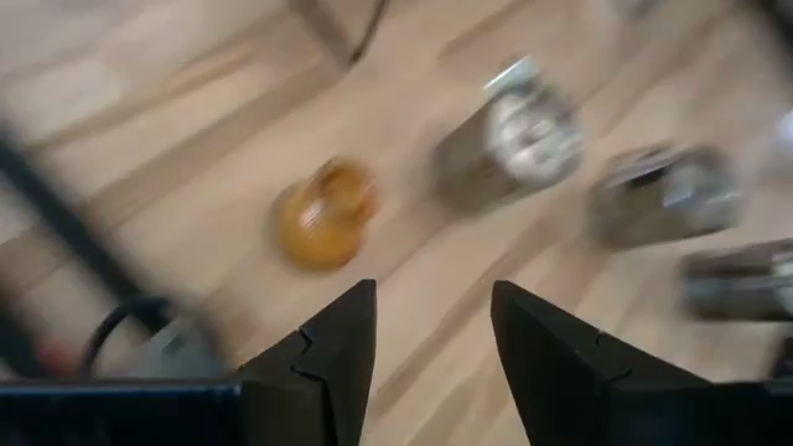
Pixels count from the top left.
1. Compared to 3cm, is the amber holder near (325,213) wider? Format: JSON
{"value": true}
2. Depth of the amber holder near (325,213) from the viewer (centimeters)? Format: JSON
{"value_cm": 22.8}
